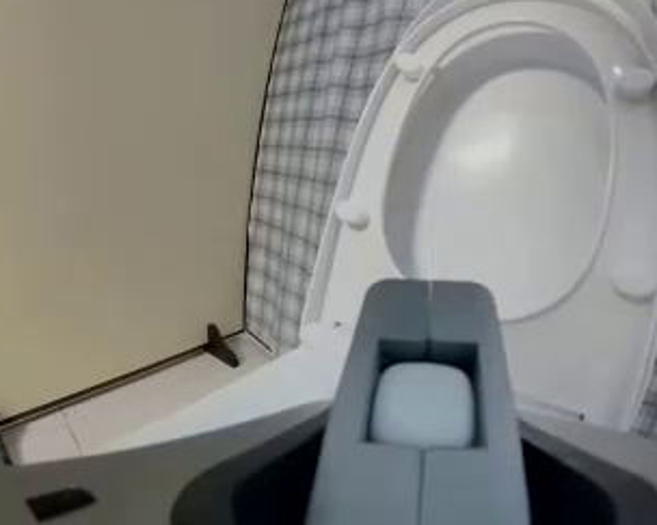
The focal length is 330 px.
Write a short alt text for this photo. A gripper's view of a white toilet with its seat raised, next to a plain beige panel.
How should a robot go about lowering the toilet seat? Hold it by the edge and lower it slowly so that it doesn't slam down.
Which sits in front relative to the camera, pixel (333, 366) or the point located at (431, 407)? point located at (431, 407)
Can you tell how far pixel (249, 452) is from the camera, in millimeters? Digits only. 76
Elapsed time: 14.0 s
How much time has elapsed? 14.0 seconds
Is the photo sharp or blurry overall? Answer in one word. Blurry
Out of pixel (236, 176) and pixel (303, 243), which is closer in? pixel (303, 243)
